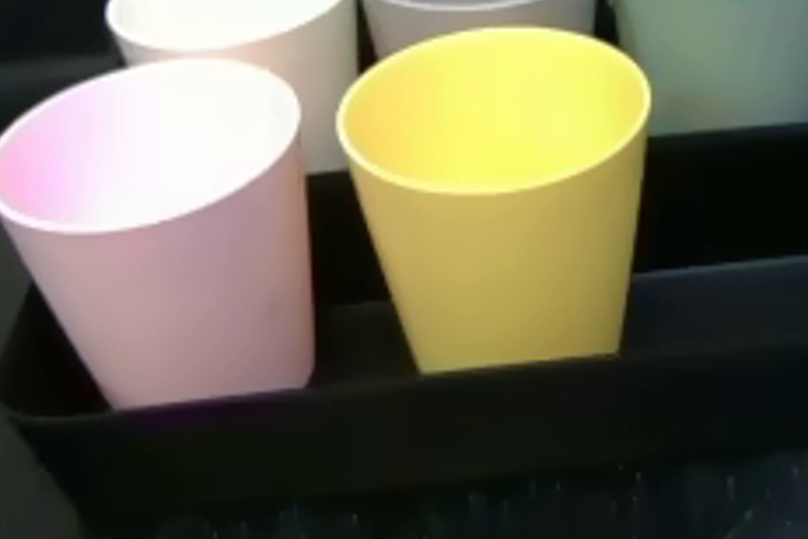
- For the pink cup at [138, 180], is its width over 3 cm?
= yes
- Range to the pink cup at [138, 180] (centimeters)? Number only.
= 29.9
